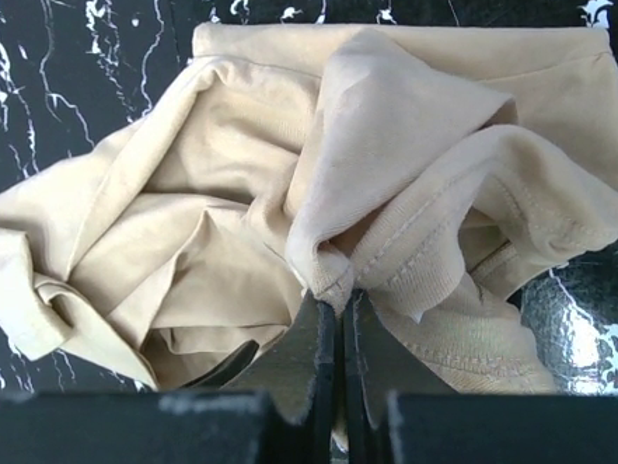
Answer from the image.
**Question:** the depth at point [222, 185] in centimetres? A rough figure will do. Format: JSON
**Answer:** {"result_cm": 34}

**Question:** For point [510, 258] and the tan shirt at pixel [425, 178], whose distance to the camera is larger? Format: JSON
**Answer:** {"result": "point [510, 258]"}

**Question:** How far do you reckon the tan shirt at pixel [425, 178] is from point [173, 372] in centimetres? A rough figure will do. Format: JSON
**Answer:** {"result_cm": 27}

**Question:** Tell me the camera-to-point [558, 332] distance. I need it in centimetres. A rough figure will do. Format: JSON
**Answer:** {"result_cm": 27}

